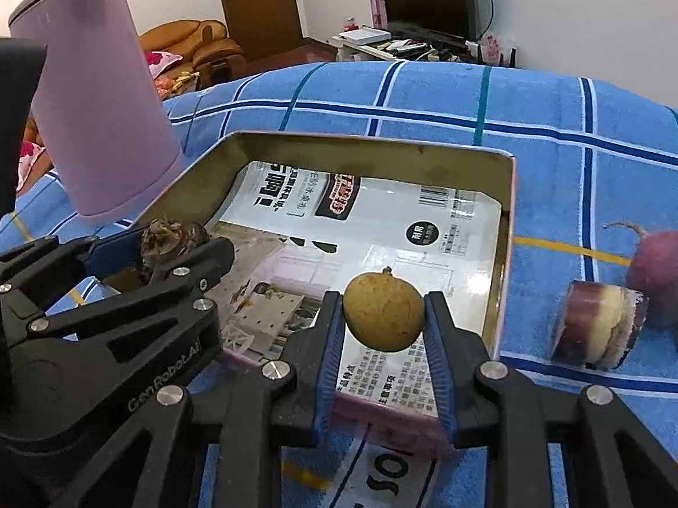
Input: Say which is nearer to the lens: the purple radish at (673, 270) or the tall purple jug at (104, 126).
Output: the purple radish
Input: Quick one: is the small greenish-brown fruit at (384, 312) under 5 centimetres wide?
Output: yep
